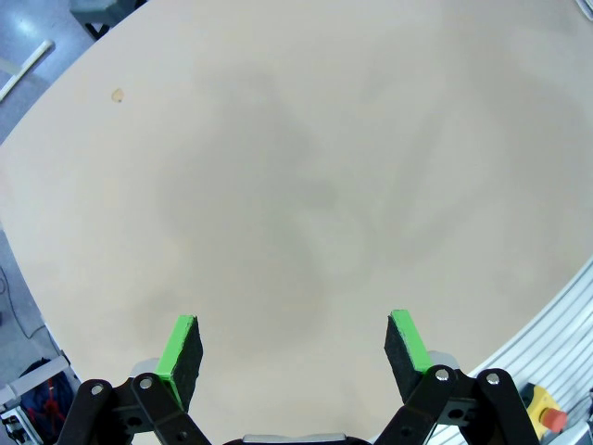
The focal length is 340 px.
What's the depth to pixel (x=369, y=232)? 12.8 inches
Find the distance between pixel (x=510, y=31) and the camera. 12.3 inches
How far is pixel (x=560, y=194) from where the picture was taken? 12.4 inches
